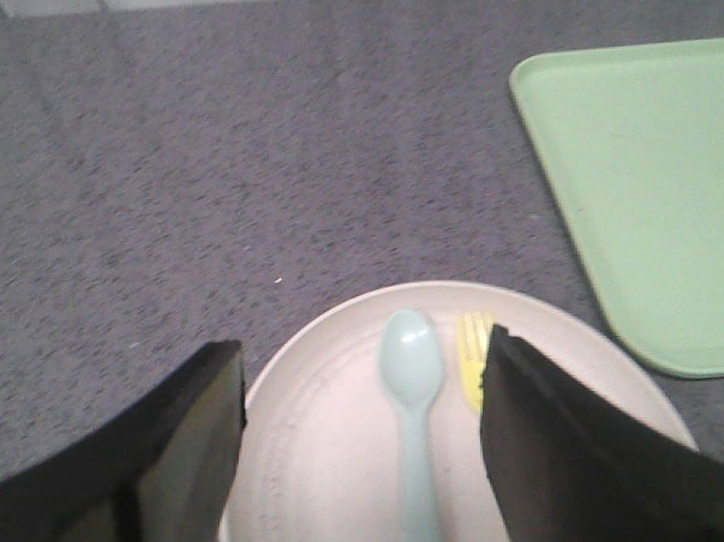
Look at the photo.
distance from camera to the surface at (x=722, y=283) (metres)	0.32
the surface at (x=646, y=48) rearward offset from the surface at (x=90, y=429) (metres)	0.14
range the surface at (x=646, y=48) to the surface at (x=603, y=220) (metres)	0.17
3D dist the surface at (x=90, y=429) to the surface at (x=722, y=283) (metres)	0.34
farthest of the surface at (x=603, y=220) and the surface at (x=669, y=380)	surface at (x=603, y=220)
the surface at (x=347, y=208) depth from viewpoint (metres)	0.38
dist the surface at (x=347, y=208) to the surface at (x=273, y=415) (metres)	0.15
